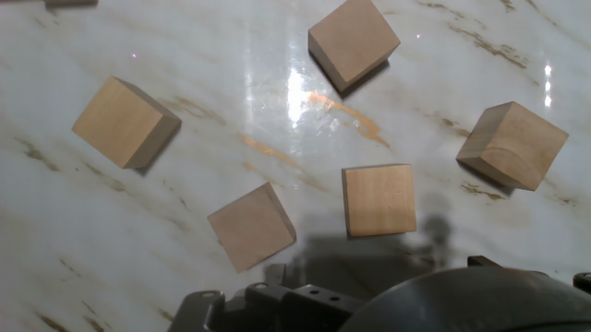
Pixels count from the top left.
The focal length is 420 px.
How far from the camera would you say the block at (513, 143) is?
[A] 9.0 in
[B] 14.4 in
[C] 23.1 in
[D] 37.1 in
[B] 14.4 in

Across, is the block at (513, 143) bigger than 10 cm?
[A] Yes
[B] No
[B] No

